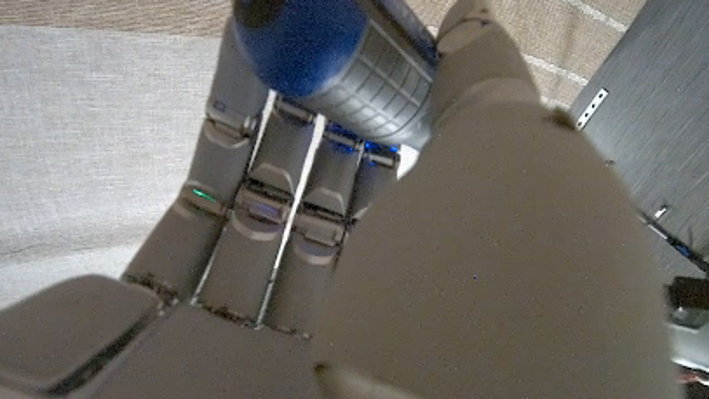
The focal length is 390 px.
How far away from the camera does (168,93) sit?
53.7cm

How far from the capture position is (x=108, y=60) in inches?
18.98

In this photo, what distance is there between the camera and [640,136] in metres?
1.80

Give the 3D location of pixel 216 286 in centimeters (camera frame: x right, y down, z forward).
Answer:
(-3.7, 2.2, 10.0)

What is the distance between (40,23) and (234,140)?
48.2 cm

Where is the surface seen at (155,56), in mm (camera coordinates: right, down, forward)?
(-258, -169, 504)

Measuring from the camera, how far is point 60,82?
47.2 centimetres

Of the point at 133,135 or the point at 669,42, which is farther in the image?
the point at 669,42

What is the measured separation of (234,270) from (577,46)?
3.101 feet

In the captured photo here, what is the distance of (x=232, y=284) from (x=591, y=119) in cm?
223.6

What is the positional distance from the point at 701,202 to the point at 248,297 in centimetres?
206.6

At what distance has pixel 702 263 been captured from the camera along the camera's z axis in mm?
1609

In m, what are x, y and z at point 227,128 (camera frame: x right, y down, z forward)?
(-0.036, -0.018, 0.109)

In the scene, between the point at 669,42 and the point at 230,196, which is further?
the point at 669,42

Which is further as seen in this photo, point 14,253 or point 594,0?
point 594,0

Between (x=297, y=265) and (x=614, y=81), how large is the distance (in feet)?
7.23

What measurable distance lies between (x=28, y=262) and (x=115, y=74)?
337 millimetres

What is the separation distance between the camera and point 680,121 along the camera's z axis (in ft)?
5.50

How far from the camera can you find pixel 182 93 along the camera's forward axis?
546 mm

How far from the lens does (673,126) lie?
170.0cm

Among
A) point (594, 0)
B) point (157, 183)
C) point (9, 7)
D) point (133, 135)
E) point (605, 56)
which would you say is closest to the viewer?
point (9, 7)

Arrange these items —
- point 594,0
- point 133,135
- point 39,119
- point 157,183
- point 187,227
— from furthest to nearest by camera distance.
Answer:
1. point 594,0
2. point 157,183
3. point 133,135
4. point 39,119
5. point 187,227

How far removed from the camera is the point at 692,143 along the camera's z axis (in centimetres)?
164.4
